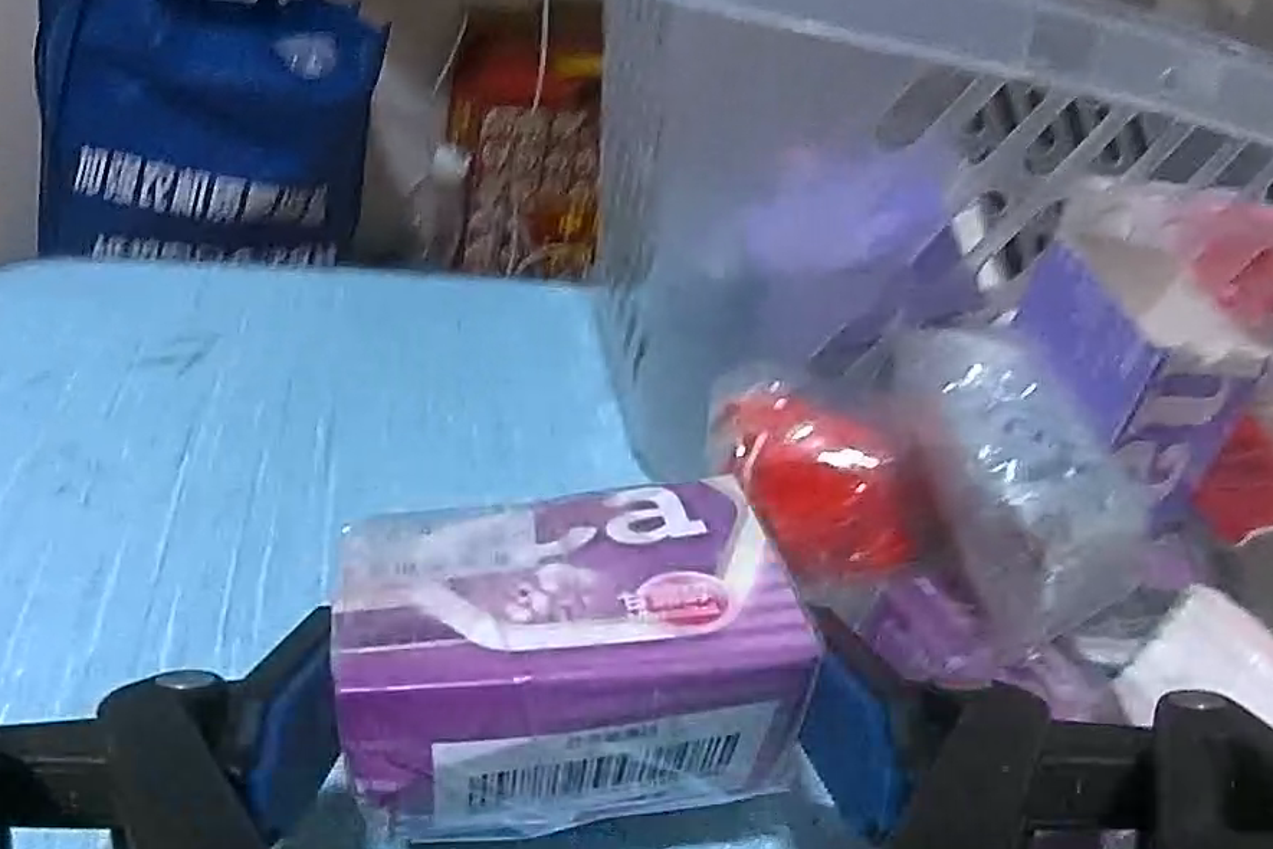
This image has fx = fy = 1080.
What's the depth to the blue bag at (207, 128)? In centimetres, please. 70.7cm
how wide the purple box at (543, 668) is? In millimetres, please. 59mm
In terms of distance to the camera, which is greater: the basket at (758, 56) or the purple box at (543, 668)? The basket
